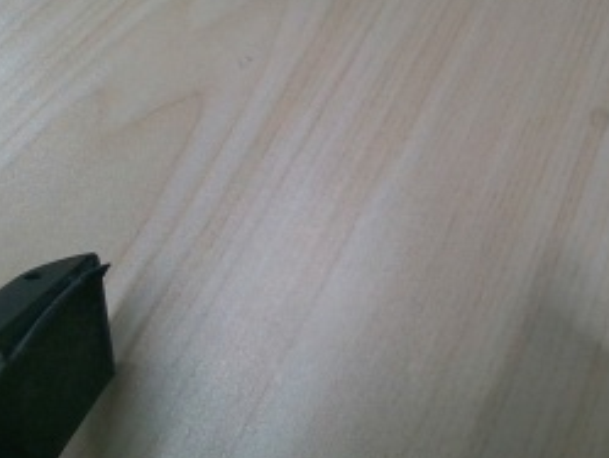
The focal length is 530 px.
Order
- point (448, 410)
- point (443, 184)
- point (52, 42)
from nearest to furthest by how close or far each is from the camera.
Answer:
point (448, 410), point (443, 184), point (52, 42)

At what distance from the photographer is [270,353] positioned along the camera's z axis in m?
0.099

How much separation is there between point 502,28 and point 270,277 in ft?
0.294

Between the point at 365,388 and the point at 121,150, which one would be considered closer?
the point at 365,388

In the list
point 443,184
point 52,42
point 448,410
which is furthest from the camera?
point 52,42

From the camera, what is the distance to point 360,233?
0.361ft

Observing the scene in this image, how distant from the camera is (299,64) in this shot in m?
0.132

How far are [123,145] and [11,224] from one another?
0.094ft

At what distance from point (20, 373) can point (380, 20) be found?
0.381ft

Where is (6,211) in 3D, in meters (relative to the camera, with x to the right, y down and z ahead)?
(-0.064, -0.004, 0.114)

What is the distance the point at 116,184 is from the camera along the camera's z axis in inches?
4.59

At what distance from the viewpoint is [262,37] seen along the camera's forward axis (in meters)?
0.136

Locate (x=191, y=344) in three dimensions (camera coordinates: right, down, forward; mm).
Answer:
(-21, 22, 100)

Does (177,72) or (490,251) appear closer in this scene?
(490,251)

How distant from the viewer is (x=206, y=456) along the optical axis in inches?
3.59

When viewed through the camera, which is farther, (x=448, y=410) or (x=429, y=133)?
(x=429, y=133)

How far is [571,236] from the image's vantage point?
0.109 metres

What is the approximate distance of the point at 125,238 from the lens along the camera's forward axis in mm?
111

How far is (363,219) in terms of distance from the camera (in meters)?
0.112

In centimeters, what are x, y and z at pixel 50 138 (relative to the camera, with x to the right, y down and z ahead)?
(-5.8, -2.1, 12.2)

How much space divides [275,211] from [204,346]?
31 millimetres

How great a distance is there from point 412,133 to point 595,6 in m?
0.067
